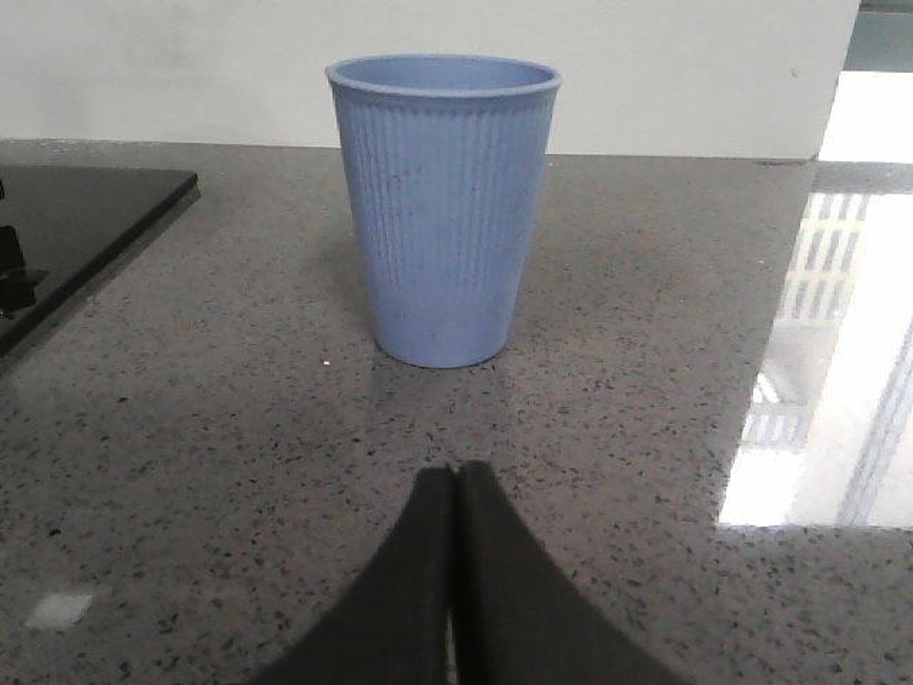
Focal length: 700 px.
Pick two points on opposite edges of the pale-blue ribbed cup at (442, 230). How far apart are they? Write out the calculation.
Physical size ≈ 12.5 cm
Edges: (442, 54), (442, 367)
Size in pixels = 367 - 54 = 313 px
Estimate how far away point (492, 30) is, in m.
0.52
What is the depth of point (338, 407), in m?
0.25
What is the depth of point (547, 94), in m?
0.23
